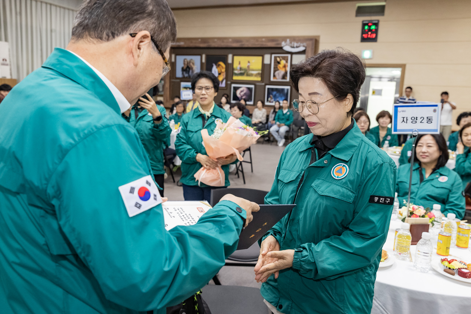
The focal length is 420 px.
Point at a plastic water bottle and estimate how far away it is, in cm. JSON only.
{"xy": [423, 254], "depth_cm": 183.2}
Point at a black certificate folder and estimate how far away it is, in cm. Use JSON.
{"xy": [262, 223], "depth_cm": 136.6}
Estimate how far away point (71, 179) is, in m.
0.97
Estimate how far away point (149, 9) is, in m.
1.13
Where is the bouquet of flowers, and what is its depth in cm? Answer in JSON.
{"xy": [224, 148], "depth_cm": 253.2}
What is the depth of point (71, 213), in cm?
98.3
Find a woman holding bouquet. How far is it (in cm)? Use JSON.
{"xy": [195, 139], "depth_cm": 287.0}
